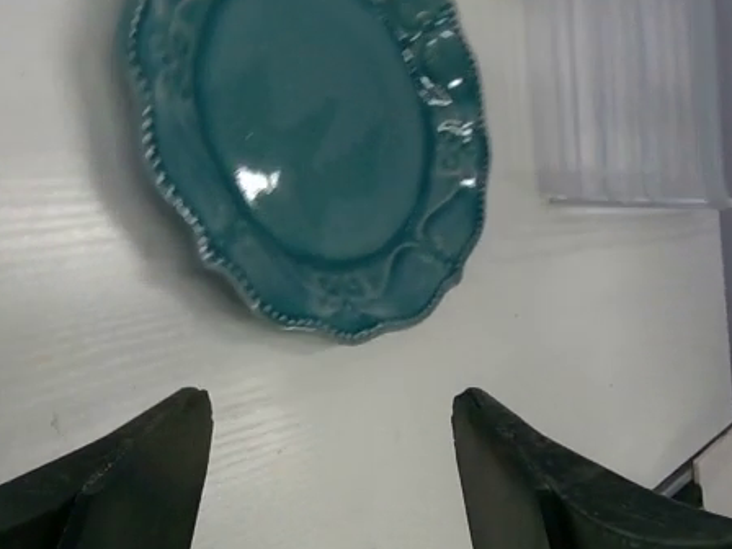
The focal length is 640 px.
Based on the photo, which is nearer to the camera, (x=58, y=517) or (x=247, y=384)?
(x=58, y=517)

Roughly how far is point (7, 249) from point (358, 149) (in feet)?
0.533

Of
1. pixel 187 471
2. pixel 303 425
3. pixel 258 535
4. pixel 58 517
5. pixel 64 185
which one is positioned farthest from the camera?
pixel 303 425

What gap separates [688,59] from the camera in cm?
63.9

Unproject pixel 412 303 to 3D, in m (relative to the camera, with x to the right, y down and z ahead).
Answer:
(0.022, 0.014, 0.306)

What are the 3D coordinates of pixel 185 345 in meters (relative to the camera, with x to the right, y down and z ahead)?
(-0.070, 0.027, 0.244)

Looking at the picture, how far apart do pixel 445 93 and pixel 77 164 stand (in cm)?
19.6

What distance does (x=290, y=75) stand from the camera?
285mm

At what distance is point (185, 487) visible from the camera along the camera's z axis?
12.6cm

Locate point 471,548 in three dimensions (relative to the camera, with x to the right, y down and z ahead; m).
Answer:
(0.060, 0.156, 0.354)

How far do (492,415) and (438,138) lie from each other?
0.247 metres

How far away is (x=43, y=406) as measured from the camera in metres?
0.206

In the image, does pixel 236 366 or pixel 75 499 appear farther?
pixel 236 366

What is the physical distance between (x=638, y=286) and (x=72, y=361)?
0.452 metres

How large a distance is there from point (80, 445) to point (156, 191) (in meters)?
0.096

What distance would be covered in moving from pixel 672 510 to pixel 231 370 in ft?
0.669

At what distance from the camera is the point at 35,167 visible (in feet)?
0.697

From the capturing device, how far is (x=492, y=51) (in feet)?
1.334

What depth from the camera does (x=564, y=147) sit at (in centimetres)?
46.0

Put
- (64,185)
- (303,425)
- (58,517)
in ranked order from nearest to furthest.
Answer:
(58,517)
(64,185)
(303,425)

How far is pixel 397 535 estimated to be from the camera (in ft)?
1.035

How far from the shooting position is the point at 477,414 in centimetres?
12.4

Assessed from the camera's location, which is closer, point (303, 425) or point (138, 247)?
point (138, 247)
